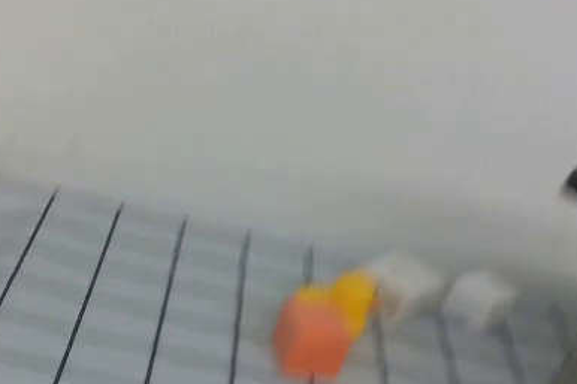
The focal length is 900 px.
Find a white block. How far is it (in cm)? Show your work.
Location: (480, 296)
Endpoints: (454, 282), (506, 314)
Size in pixels = sqrt((506 - 454)^2 + (314 - 282)^2) = 61 px
Actual size: about 4.3 cm
Distance from the camera = focal length * actual size / size in pixels = 900 * 4.3 / 61 = 63.4 cm
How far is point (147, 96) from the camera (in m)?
0.66
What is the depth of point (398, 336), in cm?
62.2
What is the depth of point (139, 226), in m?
0.67
